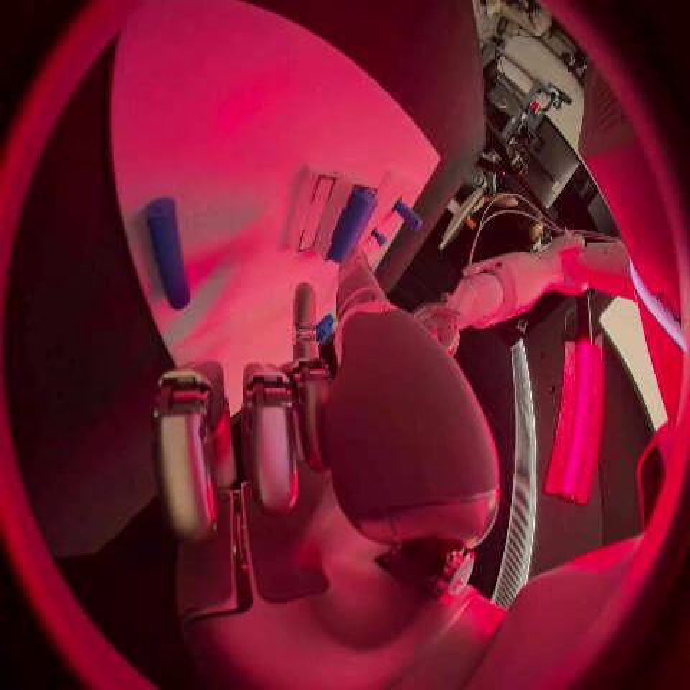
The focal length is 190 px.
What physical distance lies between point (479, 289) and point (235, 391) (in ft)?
1.508

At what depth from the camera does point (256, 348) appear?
0.225m

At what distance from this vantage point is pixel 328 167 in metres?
0.124

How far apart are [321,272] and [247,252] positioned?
115 millimetres

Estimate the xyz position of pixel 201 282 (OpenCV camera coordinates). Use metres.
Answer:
(-0.092, -0.033, 0.107)

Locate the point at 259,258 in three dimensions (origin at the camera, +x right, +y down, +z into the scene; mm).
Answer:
(-63, -53, 137)

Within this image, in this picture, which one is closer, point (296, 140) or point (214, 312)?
point (296, 140)

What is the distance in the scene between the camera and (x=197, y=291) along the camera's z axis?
0.108 meters

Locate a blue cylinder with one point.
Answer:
(166, 252)

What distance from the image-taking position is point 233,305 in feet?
0.481

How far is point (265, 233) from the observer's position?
126 millimetres

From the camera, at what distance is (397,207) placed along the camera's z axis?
0.757 feet

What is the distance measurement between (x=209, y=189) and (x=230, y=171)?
13 millimetres

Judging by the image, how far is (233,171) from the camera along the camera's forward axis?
3.08 inches

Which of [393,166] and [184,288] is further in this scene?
[393,166]

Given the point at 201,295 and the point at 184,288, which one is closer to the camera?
the point at 184,288

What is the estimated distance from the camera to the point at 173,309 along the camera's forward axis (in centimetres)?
9.9

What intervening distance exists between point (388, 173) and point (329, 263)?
0.111 m
